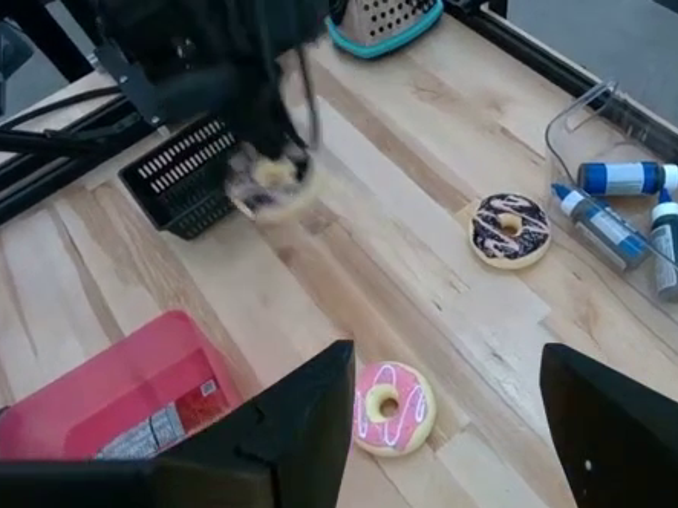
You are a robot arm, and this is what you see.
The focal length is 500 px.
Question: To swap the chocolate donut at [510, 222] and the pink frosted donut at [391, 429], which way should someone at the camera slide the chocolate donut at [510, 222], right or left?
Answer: left

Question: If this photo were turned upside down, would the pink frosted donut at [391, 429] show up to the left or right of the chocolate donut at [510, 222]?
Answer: right

